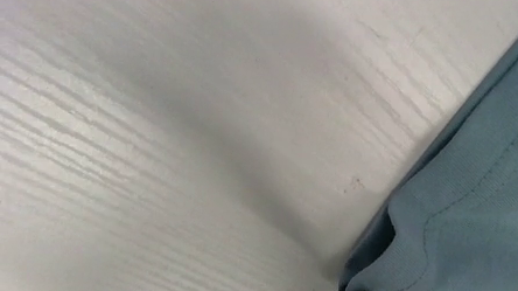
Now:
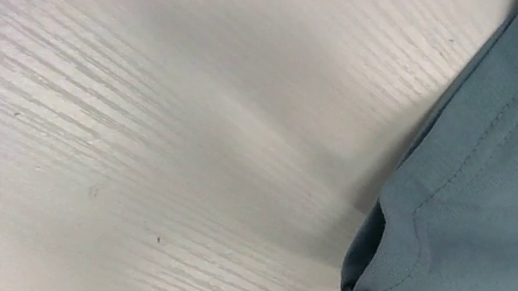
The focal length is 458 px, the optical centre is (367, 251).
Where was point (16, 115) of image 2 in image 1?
out of view
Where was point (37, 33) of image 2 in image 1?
out of view
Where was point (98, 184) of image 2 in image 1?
out of view
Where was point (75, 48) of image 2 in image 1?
out of view
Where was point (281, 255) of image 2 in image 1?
out of view
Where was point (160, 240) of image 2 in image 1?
out of view
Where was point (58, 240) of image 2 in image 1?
out of view
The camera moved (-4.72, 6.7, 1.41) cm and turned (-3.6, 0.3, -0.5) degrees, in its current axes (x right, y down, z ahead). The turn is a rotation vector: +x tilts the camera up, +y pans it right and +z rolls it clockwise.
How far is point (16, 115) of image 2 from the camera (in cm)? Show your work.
Same point in image 1: out of view, so can't triangulate
Depth by eye ≈ 11.8 cm
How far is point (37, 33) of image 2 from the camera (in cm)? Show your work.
Same point in image 1: out of view, so can't triangulate
Depth by eye ≈ 10.9 cm
